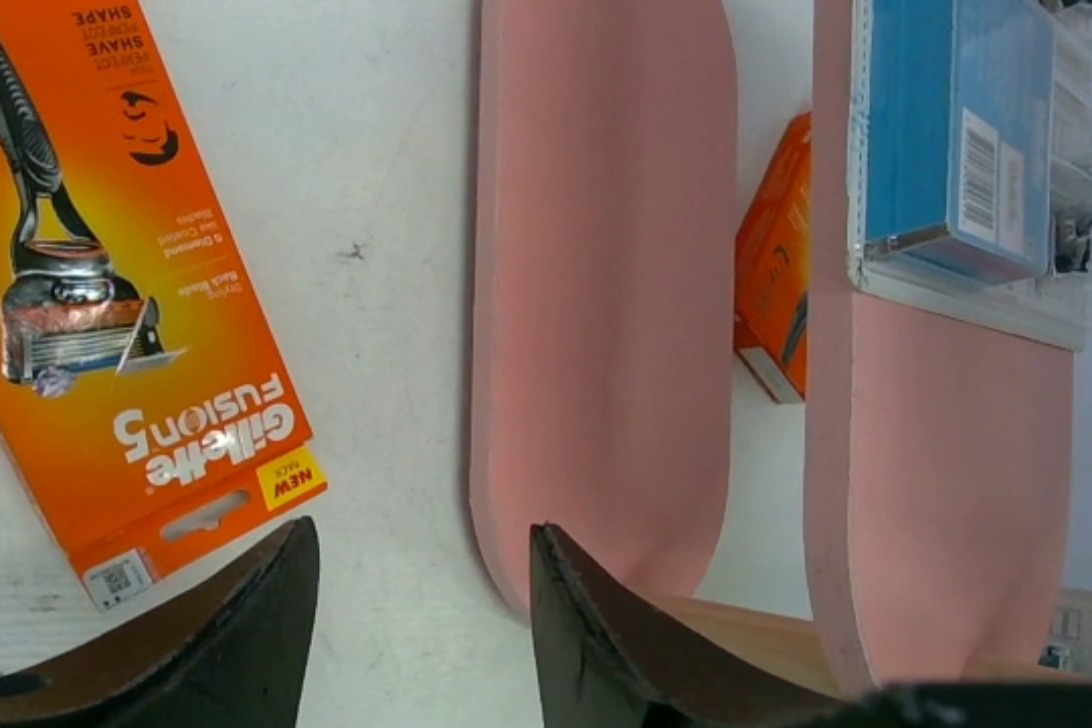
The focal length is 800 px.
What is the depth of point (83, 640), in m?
0.29
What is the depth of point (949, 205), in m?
0.21
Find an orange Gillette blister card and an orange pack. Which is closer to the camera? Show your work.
Orange Gillette blister card: at (15, 120), depth ≈ 25.2 cm
Orange pack: at (773, 253), depth ≈ 49.8 cm
Depths: 25.2 < 49.8
Closer to the camera: orange Gillette blister card
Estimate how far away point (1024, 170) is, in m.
0.25
